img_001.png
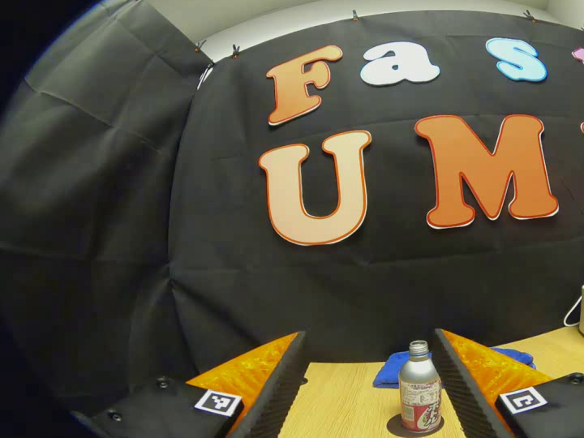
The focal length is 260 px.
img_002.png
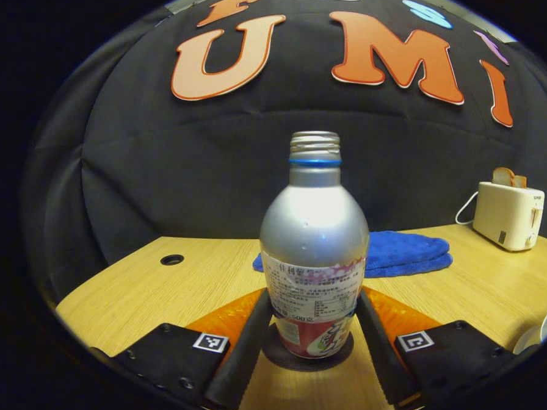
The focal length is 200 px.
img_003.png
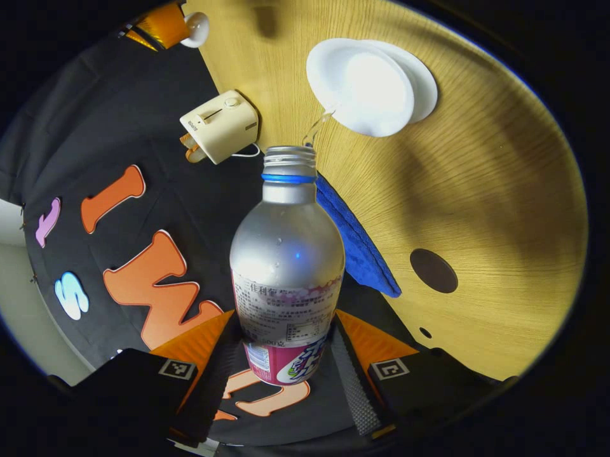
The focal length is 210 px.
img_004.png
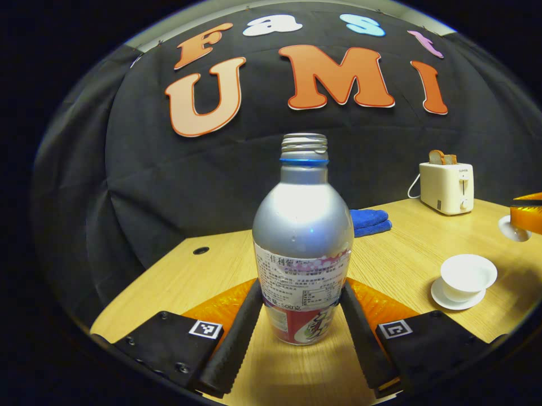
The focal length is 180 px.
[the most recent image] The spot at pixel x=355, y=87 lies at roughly 15.0 inches from the camera.
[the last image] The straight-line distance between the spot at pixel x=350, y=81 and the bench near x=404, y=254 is 20.8 inches.
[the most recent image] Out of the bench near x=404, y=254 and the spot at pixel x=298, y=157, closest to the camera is the spot at pixel x=298, y=157.
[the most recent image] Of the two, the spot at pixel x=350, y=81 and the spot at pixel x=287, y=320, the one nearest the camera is the spot at pixel x=287, y=320.
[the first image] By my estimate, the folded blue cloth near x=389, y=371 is 17.3 inches from the camera.
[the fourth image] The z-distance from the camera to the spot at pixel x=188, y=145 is 18.8 inches.
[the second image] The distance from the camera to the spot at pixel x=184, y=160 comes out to 15.4 inches.
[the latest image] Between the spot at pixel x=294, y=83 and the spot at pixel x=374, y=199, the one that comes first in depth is the spot at pixel x=294, y=83.
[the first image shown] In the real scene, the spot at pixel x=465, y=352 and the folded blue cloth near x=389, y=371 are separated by 18.5 inches, point to point.
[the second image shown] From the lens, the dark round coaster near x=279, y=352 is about 4.9 inches away.
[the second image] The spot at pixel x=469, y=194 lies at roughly 13.7 inches from the camera.
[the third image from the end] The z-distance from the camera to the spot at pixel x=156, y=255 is 14.3 inches.
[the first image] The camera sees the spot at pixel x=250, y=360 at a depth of 4.5 inches.
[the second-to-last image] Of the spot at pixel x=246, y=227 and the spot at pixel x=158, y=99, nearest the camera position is the spot at pixel x=246, y=227.
